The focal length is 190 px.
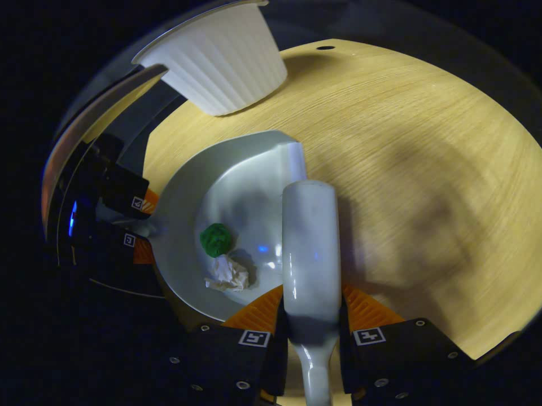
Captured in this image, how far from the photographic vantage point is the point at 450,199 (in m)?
0.094

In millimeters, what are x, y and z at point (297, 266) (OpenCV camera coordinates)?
(14, 43, 100)

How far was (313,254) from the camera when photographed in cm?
9.9

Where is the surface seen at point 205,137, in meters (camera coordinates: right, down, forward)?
(-0.107, -0.115, 0.254)

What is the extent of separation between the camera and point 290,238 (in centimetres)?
10.8

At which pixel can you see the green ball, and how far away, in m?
[216, 238], 0.181 m

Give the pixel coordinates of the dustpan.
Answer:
(180,186)

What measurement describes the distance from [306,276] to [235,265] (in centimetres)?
9.4

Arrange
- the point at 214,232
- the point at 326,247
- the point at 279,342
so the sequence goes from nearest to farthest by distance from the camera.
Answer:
the point at 279,342 < the point at 326,247 < the point at 214,232

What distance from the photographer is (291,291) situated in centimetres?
9.7

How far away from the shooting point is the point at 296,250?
0.103m

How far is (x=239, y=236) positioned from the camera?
18.4cm

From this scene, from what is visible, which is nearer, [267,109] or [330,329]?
[330,329]

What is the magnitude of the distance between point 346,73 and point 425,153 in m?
0.183

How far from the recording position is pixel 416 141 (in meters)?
0.117

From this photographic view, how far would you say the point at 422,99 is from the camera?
0.123m

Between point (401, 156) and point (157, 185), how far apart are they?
37.2cm

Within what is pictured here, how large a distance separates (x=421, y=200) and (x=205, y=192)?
0.230 m

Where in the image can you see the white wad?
[228, 273]

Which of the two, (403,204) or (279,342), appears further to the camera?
(403,204)

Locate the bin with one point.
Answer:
(220,59)
